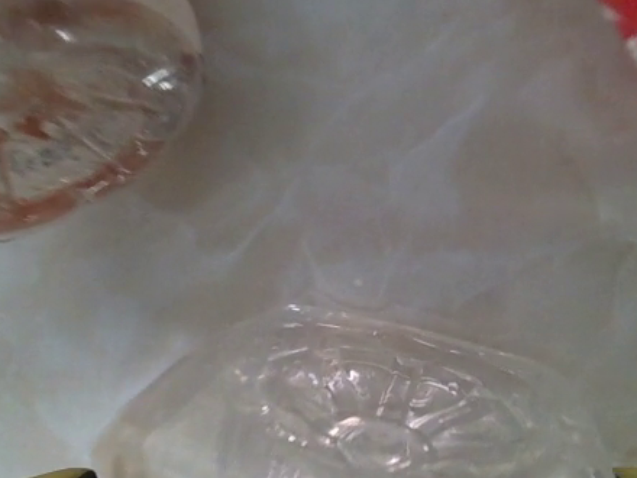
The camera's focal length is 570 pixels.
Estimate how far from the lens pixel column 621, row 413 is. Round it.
Around 10 centimeters.

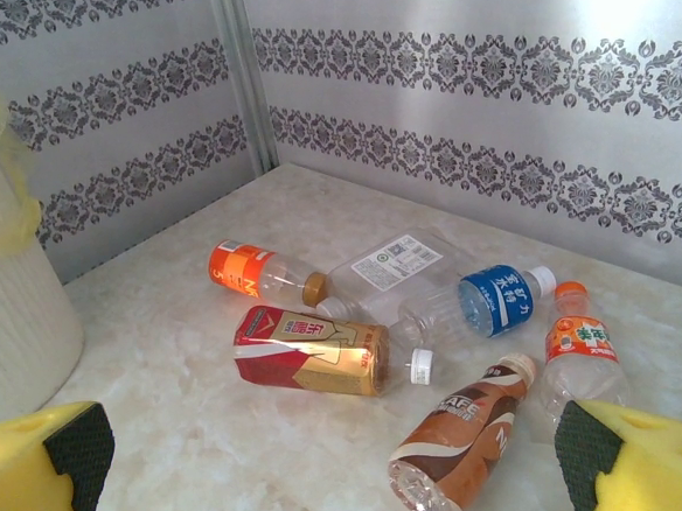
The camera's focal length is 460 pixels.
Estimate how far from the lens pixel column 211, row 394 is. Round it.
Around 46 centimeters.

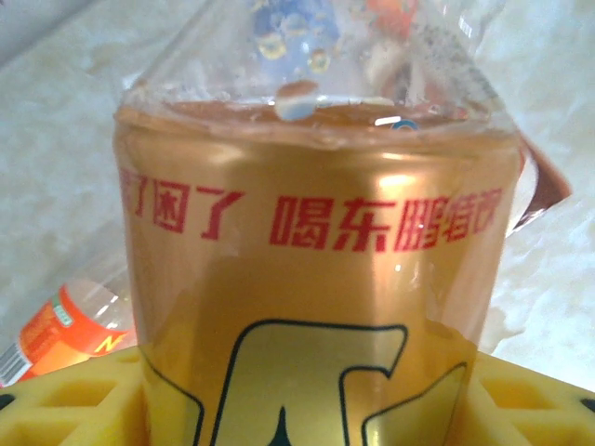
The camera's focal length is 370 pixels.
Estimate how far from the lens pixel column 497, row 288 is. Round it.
Around 26 centimeters.

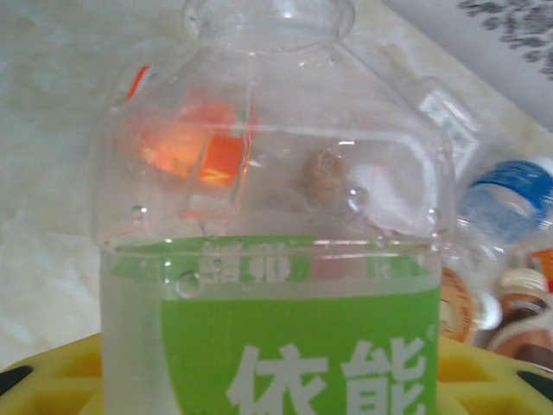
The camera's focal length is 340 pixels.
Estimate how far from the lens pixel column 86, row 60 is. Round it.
Around 25 centimeters.

